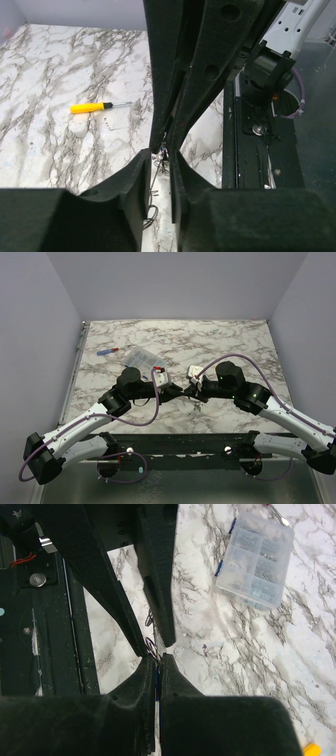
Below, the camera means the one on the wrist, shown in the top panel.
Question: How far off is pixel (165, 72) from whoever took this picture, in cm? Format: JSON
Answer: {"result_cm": 11.8}

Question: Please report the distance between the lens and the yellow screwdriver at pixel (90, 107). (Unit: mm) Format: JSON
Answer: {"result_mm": 487}

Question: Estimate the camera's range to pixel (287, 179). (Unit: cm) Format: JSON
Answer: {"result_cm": 39.3}

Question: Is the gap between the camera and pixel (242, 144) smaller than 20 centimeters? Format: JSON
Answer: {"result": false}

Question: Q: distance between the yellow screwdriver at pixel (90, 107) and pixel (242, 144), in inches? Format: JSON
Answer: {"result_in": 14.0}

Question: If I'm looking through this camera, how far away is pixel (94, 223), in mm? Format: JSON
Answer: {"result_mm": 45}

